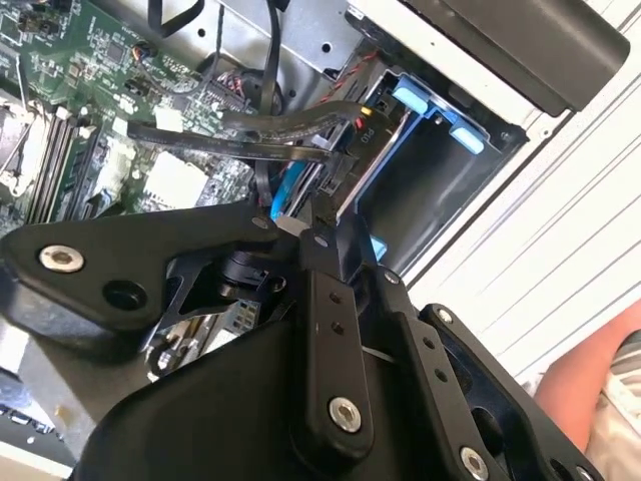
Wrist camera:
Say the depth of point (450, 188). I need it in cm. Reply in plain English. -> The depth of point (450, 188) is 22.4cm.
Say the depth of point (290, 382). I need it in cm. Reply in plain English. -> The depth of point (290, 382) is 7.5cm.
Say the depth of point (127, 76). I need it in cm. Reply in plain English. -> The depth of point (127, 76) is 30.9cm.
Say the depth of point (178, 48). I need it in cm. Reply in plain English. -> The depth of point (178, 48) is 30.5cm.
